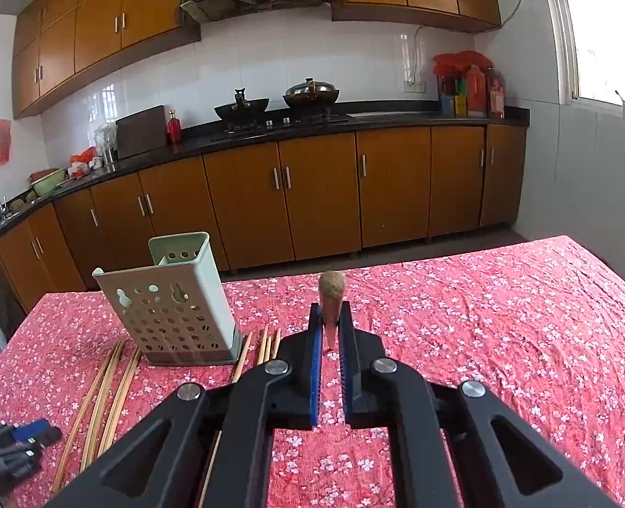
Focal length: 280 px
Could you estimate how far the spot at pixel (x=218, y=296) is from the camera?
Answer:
Estimated at 28.8 cm.
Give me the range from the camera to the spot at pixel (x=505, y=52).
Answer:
122.9 cm, roughly.
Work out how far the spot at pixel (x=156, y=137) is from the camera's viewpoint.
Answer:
The depth is 161.9 cm.
